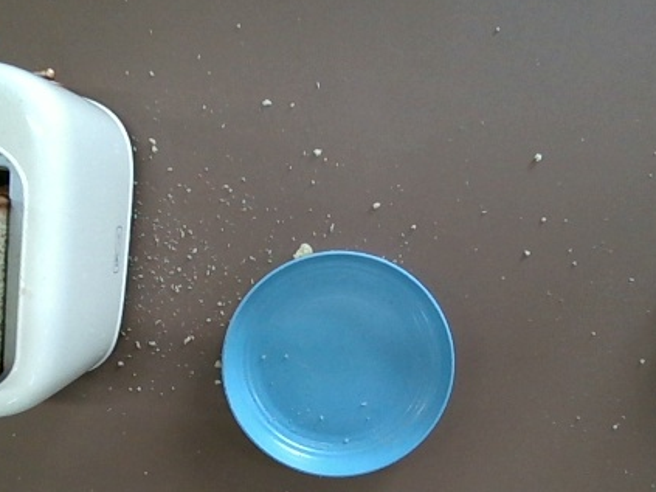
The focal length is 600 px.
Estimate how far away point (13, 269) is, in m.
0.364
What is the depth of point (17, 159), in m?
0.350
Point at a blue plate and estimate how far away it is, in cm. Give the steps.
Position in the image: (338, 349)
Edges: (222, 363), (453, 363)
Apparent span = 453 − 222 = 231 px
Physical span ≈ 19.6 cm
Depth = focal length × physical span ÷ apparent span = 600 × 19.6 ÷ 231 = 50.9 cm
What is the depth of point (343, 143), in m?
0.501
